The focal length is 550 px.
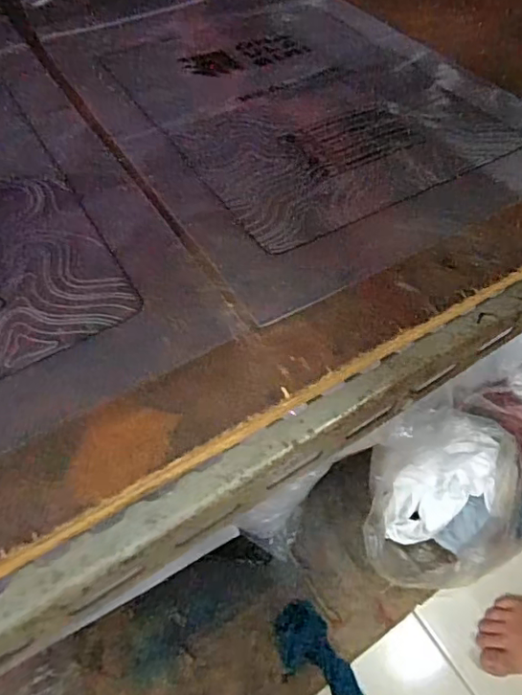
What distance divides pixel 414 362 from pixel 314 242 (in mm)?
95

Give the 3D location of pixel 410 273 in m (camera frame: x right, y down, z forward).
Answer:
(0.089, -0.045, 0.316)

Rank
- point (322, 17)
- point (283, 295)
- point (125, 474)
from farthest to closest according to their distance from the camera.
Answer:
point (322, 17) → point (283, 295) → point (125, 474)

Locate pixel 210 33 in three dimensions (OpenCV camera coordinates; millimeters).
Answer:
(-47, -302, 498)

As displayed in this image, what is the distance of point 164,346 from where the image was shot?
0.29m

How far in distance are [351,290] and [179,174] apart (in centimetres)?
15.4

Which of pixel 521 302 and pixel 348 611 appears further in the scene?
pixel 348 611

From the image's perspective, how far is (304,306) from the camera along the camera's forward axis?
0.996 ft

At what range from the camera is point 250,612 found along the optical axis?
863mm

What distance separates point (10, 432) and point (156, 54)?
0.37m

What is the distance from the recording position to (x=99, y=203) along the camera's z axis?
35.9cm

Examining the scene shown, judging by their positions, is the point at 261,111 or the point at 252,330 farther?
the point at 261,111

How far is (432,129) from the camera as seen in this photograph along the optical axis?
0.40 m

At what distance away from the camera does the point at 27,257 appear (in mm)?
333

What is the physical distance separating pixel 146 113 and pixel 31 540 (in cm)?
32.5

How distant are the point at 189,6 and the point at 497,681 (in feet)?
3.14

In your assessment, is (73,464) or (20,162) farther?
(20,162)

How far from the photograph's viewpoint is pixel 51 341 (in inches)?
11.67

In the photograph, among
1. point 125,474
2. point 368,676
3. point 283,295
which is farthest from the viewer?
point 368,676

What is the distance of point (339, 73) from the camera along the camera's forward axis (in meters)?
0.45

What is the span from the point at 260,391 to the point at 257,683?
70.1 centimetres

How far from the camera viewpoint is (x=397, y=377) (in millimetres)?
296

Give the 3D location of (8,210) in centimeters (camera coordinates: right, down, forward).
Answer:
(-16.1, -9.1, 35.6)
